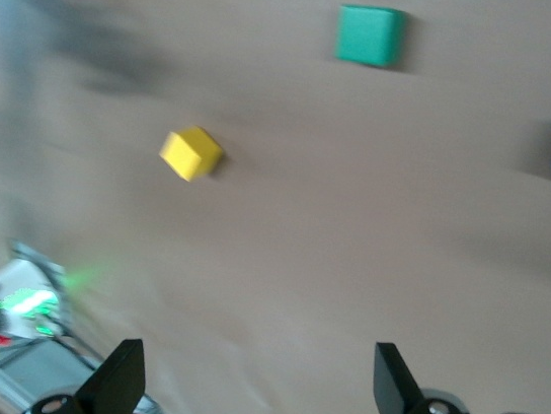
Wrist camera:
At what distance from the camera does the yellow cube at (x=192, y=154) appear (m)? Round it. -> 0.53 m
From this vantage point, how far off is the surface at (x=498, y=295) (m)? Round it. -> 0.44 m
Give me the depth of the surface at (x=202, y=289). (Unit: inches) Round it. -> 28 in
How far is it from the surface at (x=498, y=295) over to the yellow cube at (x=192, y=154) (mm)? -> 415 mm
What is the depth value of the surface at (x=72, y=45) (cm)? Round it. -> 65 cm
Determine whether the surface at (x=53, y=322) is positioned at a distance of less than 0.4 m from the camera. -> no
